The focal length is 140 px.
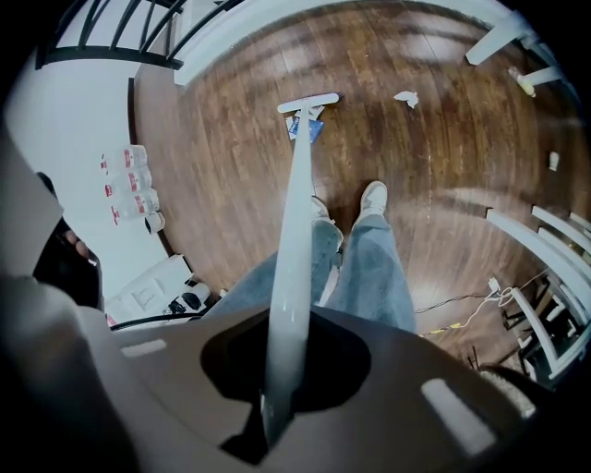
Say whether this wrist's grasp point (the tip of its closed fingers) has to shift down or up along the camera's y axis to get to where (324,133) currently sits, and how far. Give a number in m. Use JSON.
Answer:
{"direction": "up", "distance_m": 0.463}

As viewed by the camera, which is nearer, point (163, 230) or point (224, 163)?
point (224, 163)

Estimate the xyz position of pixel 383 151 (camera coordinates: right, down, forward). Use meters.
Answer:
(0.356, -0.324, 0.443)

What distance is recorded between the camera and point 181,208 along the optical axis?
105.1 cm

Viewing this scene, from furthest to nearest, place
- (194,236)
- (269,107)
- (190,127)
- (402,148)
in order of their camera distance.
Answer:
(194,236) > (190,127) > (269,107) > (402,148)

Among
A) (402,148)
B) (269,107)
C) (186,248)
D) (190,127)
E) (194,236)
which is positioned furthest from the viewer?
(186,248)

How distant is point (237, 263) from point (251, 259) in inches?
7.04

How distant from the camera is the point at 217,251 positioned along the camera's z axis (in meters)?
1.098

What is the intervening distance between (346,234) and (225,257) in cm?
94.8

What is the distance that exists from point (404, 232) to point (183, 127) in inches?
59.19

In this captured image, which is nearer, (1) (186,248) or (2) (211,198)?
(2) (211,198)

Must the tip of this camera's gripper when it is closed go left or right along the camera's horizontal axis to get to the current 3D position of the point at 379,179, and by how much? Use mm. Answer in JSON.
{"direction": "right", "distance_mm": 363}

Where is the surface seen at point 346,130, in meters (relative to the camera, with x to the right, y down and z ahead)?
(0.213, -0.408, 0.459)

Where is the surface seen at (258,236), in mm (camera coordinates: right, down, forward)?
(-219, 22, 856)

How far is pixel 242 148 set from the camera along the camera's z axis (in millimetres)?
637

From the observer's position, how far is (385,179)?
487mm

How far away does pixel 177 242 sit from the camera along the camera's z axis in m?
1.365

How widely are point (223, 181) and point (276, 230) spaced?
0.448 meters

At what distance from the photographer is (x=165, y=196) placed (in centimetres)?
108.8

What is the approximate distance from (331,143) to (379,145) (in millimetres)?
196

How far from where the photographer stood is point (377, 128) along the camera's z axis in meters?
0.414

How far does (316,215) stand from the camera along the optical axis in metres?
0.633

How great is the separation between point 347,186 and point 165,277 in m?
1.985

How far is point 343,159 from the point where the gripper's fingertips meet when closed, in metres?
0.582

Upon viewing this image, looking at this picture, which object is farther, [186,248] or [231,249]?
[186,248]

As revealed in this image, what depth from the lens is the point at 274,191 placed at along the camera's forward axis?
685 mm

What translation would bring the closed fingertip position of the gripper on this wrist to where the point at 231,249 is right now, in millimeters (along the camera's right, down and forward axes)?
(-466, 73, 906)
